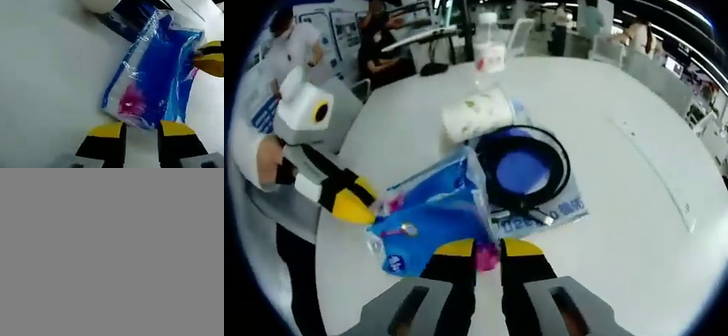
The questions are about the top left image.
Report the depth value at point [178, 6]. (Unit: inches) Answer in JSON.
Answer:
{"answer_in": 12.5}
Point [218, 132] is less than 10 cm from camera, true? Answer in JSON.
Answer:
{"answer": false}
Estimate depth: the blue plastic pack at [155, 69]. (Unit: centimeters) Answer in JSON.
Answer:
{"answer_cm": 14.2}
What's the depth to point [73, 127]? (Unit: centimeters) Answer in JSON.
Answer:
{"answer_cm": 11.7}
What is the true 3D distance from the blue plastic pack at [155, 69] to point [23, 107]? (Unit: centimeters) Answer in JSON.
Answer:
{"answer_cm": 12.9}
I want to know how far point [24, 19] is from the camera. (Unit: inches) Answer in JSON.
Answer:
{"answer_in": 5.0}
